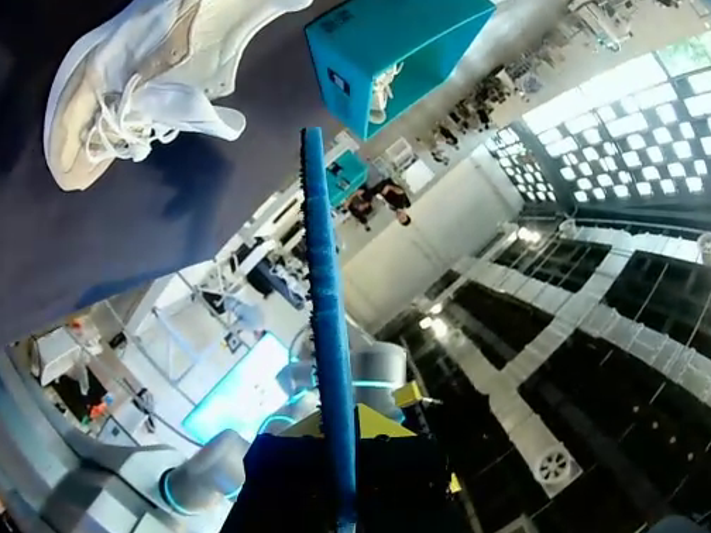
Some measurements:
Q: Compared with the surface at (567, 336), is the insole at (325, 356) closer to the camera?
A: Yes.
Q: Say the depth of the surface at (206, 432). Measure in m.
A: 1.76 m.
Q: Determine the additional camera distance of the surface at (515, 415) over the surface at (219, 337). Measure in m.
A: 1.53 m.
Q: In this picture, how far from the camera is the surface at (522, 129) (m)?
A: 7.15 m.
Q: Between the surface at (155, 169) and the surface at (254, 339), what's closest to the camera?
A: The surface at (155, 169).
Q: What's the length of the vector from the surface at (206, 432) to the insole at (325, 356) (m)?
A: 2.35 m.
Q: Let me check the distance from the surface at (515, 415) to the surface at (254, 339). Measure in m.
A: 5.48 m.
